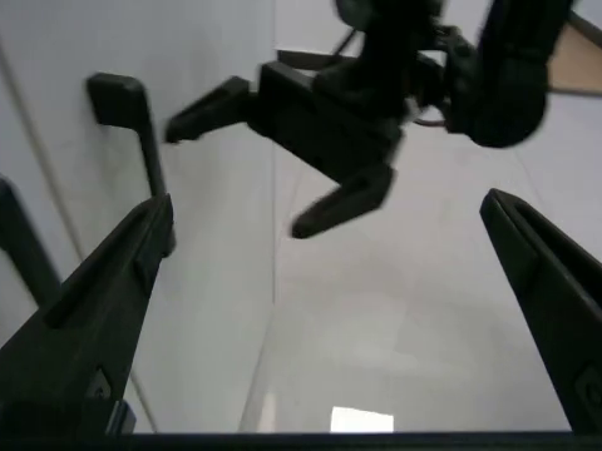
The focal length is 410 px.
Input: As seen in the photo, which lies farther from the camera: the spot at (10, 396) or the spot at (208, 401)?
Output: the spot at (208, 401)
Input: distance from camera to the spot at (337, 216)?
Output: ~0.259 m
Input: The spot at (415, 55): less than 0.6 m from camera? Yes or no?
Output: yes
